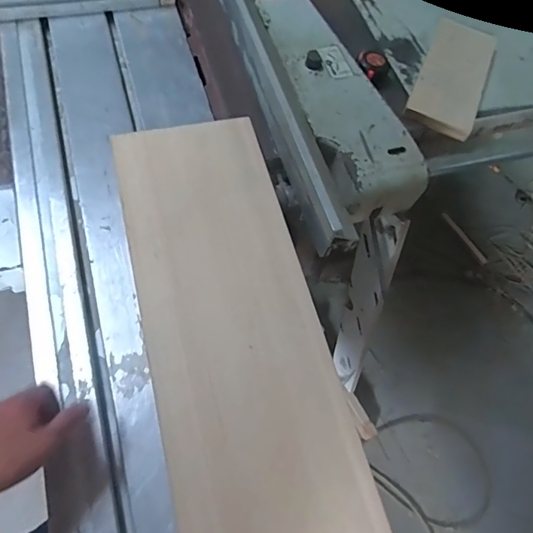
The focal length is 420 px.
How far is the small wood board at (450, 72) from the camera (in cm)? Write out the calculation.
Opposite edges: (474, 29), (435, 131)
Physical span ≈ 24.0 cm
Span in the image = √((474 - 435)² + (131 - 29)²) = 109 px
Distance = focal length · physical span / span in the image = 420 · 24.0 / 109 = 92.5 cm
